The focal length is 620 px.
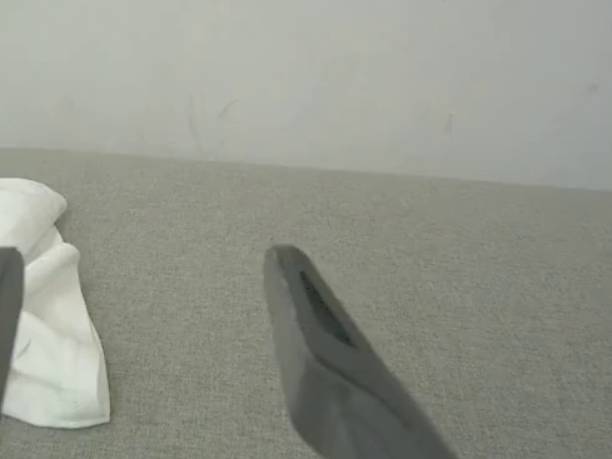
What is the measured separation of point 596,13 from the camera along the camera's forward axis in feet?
1.995

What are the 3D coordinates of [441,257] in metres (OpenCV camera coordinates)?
(0.079, 0.017, 0.407)

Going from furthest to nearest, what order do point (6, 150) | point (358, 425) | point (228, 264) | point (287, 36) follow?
point (287, 36), point (6, 150), point (228, 264), point (358, 425)

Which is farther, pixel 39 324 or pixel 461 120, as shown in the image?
pixel 461 120

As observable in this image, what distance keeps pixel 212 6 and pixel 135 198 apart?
24.9 centimetres

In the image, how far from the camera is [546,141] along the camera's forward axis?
26.82 inches

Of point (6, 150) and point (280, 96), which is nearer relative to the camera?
point (6, 150)

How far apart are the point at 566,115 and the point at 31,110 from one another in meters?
0.554

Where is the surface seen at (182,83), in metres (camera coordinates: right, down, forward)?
(-0.128, -0.152, 0.629)

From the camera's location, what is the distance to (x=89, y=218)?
1.342 ft

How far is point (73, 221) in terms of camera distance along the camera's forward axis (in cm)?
40.2

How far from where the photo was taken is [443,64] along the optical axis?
629 millimetres

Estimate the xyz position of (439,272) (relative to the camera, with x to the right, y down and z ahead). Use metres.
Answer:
(0.076, 0.025, 0.391)

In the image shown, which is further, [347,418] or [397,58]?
[397,58]

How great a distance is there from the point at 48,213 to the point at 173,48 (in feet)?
0.948

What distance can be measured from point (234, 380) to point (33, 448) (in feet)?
0.314

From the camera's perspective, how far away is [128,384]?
28.9 centimetres

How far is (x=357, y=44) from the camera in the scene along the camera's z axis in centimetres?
61.5

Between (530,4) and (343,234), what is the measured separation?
0.329m

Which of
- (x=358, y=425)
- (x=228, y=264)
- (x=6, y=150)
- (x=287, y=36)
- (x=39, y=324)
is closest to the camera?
(x=358, y=425)

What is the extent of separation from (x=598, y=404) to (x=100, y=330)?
23.7 centimetres

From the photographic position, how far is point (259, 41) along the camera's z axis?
608 mm

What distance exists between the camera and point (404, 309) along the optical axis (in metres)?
0.356
